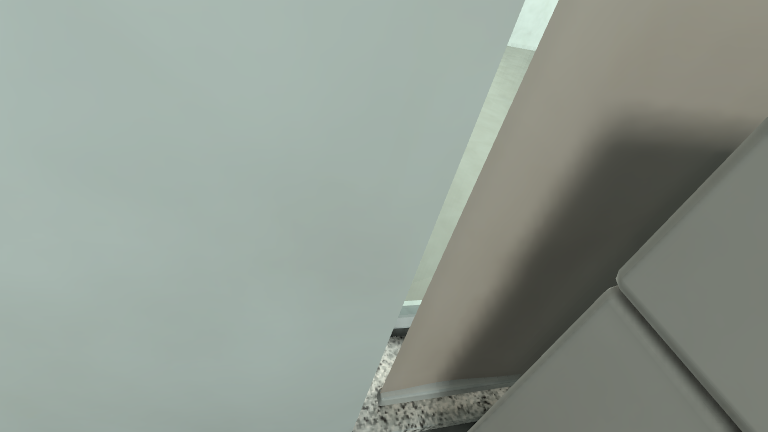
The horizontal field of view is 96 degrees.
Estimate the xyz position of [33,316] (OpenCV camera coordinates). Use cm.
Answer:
(-23.9, 6.8, 23.6)

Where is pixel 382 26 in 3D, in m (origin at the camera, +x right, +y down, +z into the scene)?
(-0.001, -0.088, 0.162)

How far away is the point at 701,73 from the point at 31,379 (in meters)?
0.580

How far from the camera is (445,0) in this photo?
0.525ft

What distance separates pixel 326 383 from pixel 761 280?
0.378 metres

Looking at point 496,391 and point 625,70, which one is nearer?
point 625,70

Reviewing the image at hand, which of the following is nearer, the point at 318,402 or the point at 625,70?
the point at 625,70

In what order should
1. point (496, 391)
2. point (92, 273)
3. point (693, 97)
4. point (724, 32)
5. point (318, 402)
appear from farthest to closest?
1. point (496, 391)
2. point (318, 402)
3. point (693, 97)
4. point (724, 32)
5. point (92, 273)

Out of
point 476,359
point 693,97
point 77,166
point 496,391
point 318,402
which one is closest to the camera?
point 77,166

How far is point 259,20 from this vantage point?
150 millimetres

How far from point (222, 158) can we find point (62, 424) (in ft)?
1.175

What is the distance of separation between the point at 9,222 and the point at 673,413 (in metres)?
0.380

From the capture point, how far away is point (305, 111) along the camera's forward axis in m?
0.181

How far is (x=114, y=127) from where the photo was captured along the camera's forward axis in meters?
0.167

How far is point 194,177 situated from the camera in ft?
0.633

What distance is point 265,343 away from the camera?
0.319 meters

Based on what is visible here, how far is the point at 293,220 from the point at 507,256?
0.242m

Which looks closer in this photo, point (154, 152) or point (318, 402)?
point (154, 152)

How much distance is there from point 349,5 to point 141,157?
0.129m

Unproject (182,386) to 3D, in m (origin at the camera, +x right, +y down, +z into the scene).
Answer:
(-0.196, 0.166, 0.338)

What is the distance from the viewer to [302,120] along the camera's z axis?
184mm

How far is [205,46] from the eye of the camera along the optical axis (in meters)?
0.152

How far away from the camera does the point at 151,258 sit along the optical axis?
0.225 m
